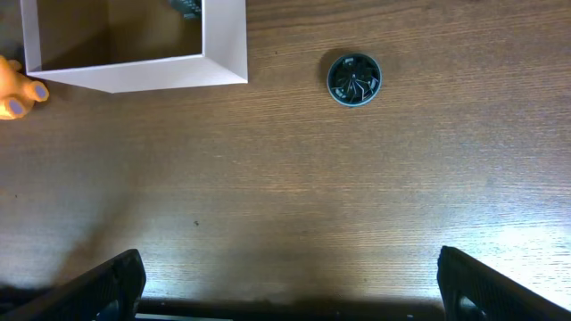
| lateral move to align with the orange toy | left: 13 inches |
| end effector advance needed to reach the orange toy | 11 inches |
